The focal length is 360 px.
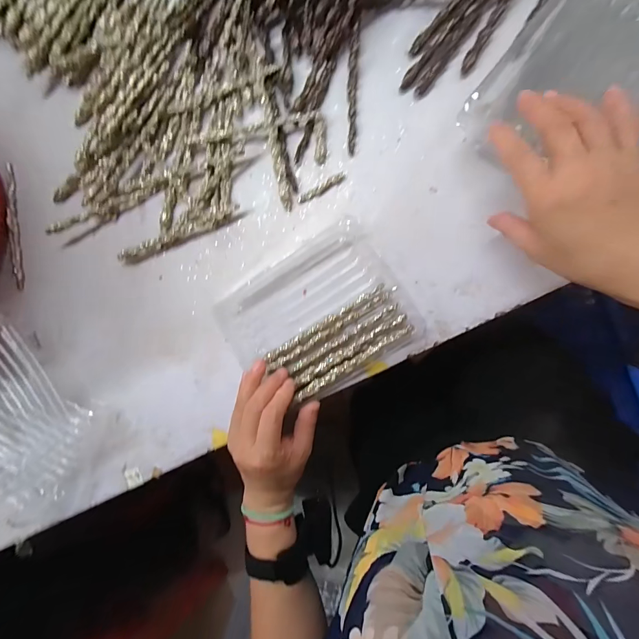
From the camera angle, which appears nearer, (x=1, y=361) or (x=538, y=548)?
(x=538, y=548)

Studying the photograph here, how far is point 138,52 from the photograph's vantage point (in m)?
0.392

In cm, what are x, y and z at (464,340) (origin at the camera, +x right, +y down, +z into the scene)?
(19.3, 2.8, 48.2)

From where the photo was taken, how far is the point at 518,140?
0.904ft

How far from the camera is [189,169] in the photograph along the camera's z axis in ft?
1.335

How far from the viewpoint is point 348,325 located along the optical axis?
37.6 centimetres

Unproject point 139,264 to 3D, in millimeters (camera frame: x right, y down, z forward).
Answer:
(-210, -64, 420)

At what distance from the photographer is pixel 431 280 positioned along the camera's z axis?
37.1 cm

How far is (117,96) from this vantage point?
15.31 inches

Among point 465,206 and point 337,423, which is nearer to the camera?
point 465,206

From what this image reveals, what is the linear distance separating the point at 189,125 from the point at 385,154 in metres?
0.222

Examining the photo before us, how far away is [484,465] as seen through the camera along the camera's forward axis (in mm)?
318

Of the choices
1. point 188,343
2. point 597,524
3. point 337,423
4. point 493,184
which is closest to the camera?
point 597,524

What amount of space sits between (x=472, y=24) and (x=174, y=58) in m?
0.316

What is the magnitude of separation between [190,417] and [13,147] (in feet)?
1.318

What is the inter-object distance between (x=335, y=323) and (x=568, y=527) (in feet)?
0.792

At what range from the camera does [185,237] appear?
1.338 feet

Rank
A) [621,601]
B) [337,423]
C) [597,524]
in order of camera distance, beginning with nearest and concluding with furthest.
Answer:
1. [621,601]
2. [597,524]
3. [337,423]

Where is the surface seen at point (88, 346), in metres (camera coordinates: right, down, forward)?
(-0.276, 0.032, 0.433)

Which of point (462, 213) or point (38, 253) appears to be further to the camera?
point (38, 253)

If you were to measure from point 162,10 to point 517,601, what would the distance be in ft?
1.963

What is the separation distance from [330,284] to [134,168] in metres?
0.261

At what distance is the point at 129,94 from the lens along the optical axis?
1.282 ft
